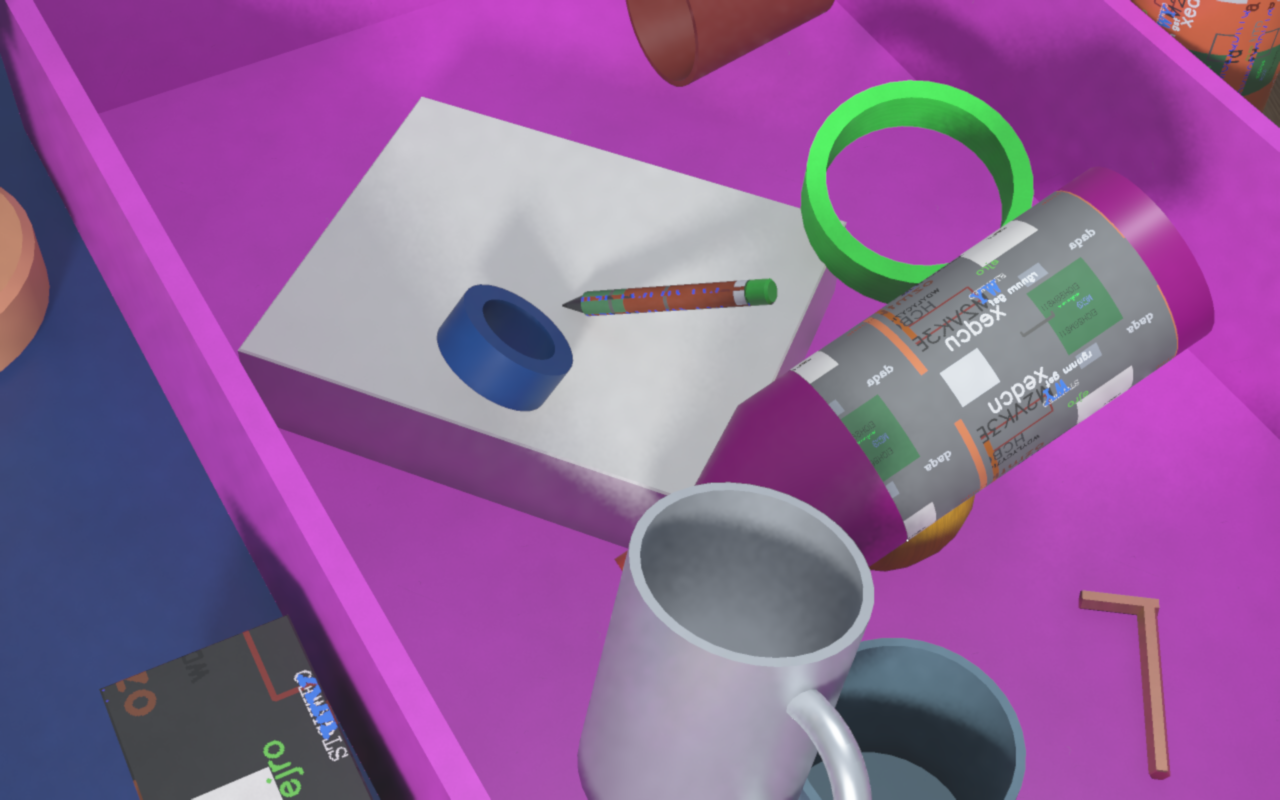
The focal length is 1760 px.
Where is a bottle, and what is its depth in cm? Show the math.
Location: (974, 365)
Edge pixels: (895, 299), (1011, 468)
Size in the image = sqrt((1011 - 895)^2 + (468 - 299)^2) = 205 px
Physical size ≈ 6.7 cm
Distance from the camera = focal length * physical size / size in the image = 1760 * 6.7 / 205 = 57.5 cm
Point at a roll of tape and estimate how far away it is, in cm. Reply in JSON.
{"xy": [909, 111], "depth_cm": 73.3}
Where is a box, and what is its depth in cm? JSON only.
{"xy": [548, 250], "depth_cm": 72.1}
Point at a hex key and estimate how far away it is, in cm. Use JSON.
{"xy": [1148, 669], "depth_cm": 64.7}
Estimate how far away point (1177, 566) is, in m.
0.685
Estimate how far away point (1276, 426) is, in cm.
72.6
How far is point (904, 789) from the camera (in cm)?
61.6
